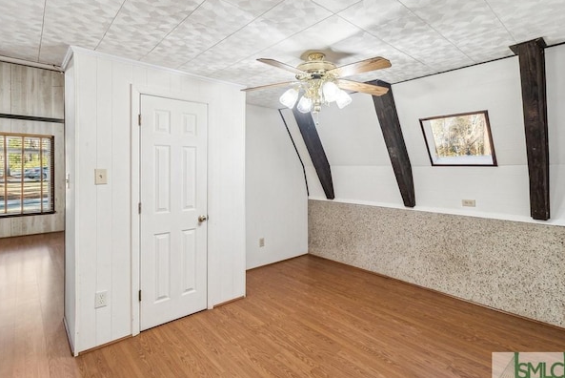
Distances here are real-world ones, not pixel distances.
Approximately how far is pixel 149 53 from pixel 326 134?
249 cm

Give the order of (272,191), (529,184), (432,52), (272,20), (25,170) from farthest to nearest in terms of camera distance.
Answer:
1. (25,170)
2. (272,191)
3. (529,184)
4. (432,52)
5. (272,20)

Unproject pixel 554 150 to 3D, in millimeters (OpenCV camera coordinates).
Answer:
(2346, -332, 2568)

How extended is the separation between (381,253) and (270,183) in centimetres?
189

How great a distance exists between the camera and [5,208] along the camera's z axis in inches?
227

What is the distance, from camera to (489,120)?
2810 mm

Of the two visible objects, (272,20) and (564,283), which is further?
(564,283)

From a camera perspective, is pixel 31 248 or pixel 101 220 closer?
pixel 101 220

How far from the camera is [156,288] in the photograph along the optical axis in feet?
9.09

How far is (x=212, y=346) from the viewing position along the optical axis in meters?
2.47

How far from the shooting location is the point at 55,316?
292 cm

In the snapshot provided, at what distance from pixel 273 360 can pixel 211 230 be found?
1385 millimetres

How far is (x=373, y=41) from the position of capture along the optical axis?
7.02 feet

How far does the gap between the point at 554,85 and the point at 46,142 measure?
795 centimetres

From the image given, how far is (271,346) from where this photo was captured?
2.49m

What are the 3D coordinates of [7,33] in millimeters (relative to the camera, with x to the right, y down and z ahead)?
(-1853, -1042, 2038)

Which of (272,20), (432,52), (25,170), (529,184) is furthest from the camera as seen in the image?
(25,170)

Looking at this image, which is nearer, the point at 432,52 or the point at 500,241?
the point at 432,52

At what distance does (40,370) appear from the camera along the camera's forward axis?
2148 mm

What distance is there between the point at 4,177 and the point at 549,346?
27.5ft

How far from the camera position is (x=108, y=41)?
218 cm

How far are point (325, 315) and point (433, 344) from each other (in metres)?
0.98

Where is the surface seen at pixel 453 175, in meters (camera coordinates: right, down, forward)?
(1.91, -0.15, 3.36)
